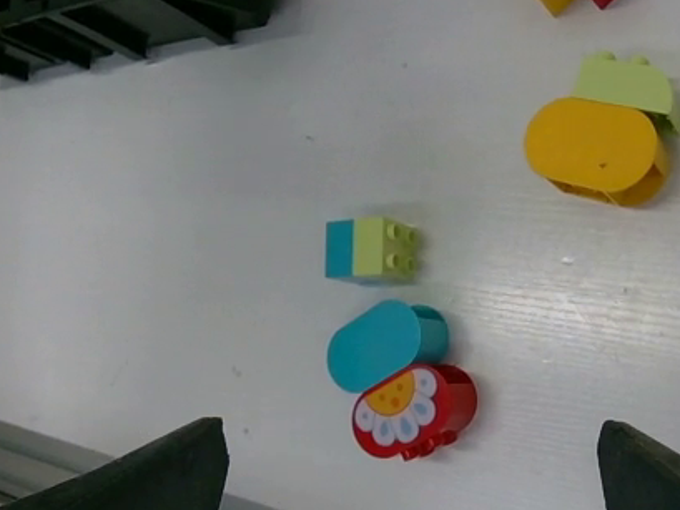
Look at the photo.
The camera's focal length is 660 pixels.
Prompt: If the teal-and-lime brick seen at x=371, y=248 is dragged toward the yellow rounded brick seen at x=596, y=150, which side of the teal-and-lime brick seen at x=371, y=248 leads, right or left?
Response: right

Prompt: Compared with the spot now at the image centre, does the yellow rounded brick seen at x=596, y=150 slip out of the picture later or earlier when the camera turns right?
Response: later

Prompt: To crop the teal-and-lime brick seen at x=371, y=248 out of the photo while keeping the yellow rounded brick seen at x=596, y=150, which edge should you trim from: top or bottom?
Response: bottom

